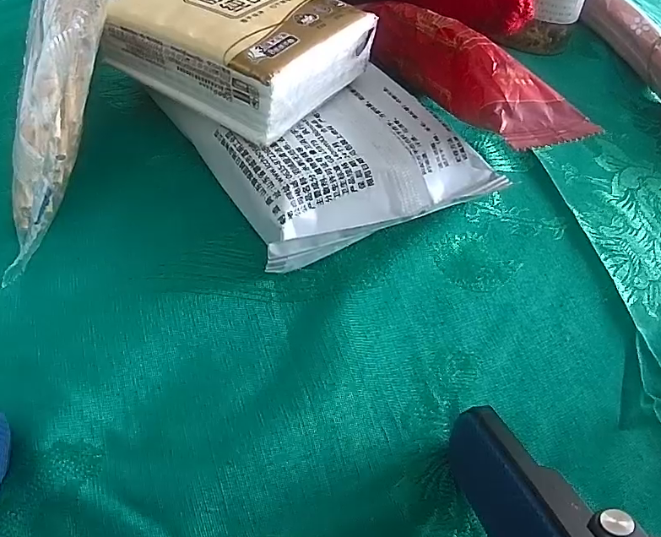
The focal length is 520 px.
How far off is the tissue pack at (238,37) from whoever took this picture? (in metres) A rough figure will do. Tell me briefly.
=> The depth of the tissue pack at (238,37) is 0.13 m.
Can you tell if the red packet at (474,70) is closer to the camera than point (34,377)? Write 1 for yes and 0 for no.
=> 0
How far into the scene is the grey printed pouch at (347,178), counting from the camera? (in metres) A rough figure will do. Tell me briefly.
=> The depth of the grey printed pouch at (347,178) is 0.14 m.
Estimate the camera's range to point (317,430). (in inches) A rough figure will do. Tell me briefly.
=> Seen from the camera, point (317,430) lies at a depth of 5 in.
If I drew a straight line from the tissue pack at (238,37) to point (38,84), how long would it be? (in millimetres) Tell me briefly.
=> Between the tissue pack at (238,37) and point (38,84), the distance is 54 mm.
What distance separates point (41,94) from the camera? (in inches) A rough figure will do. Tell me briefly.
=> The depth of point (41,94) is 4 in.
